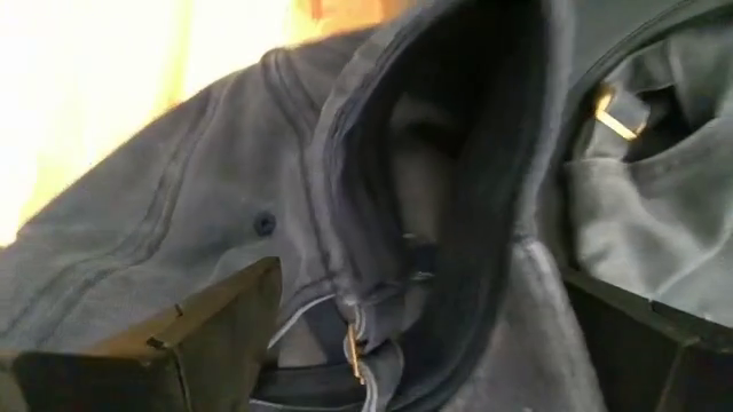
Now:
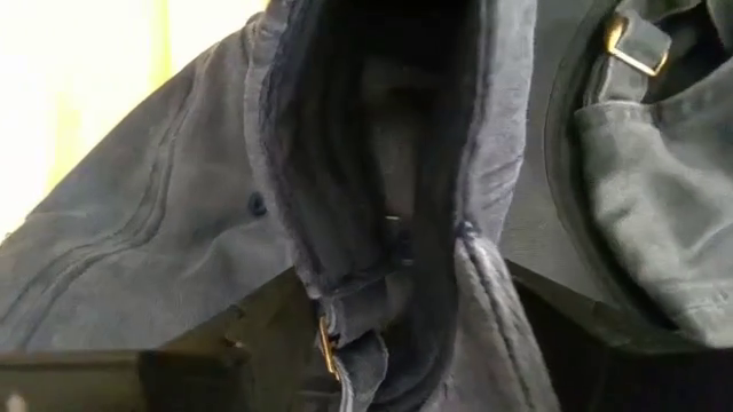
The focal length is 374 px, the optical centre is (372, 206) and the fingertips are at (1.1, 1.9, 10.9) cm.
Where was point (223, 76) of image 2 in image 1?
[241, 100]
